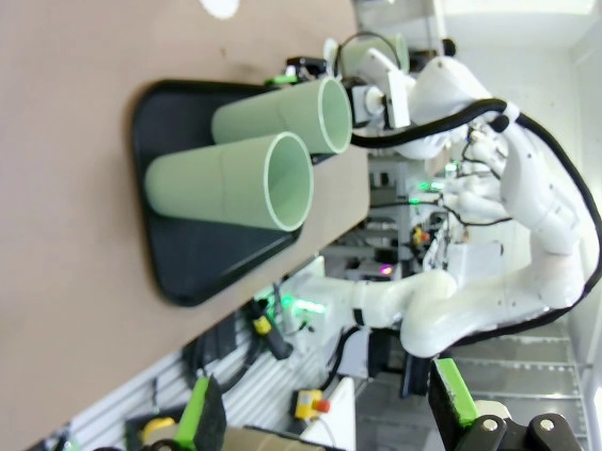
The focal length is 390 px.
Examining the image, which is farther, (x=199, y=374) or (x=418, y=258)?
(x=418, y=258)

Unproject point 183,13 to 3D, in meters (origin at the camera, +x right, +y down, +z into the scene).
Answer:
(-0.144, -0.260, 0.412)

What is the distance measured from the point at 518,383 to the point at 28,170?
4.669 metres

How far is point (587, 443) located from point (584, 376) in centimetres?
88.6

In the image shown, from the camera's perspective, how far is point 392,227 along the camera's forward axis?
8.792ft

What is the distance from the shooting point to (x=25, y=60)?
249mm

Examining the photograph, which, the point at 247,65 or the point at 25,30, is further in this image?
the point at 247,65

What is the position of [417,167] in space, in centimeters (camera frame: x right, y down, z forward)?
(70.1, -34.8, 225.1)

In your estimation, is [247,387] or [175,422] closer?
[175,422]

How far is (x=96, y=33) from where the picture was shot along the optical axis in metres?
0.311

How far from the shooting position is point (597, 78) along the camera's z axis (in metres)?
3.357

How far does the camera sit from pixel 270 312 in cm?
87.1

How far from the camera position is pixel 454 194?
85.74 inches

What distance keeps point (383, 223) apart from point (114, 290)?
8.009 ft

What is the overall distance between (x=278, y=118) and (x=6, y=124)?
279 mm

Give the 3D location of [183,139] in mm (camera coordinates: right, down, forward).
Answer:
(-137, -101, 432)

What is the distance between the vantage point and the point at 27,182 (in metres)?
0.268

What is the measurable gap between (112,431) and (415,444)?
361.8cm

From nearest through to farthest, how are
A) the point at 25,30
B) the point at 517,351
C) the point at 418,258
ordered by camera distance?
the point at 25,30 → the point at 418,258 → the point at 517,351

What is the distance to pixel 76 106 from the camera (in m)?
0.305

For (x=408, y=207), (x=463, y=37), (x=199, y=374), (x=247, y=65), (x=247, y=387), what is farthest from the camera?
(x=463, y=37)

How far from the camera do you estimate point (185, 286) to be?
1.456 feet

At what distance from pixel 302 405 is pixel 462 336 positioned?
1.579 ft
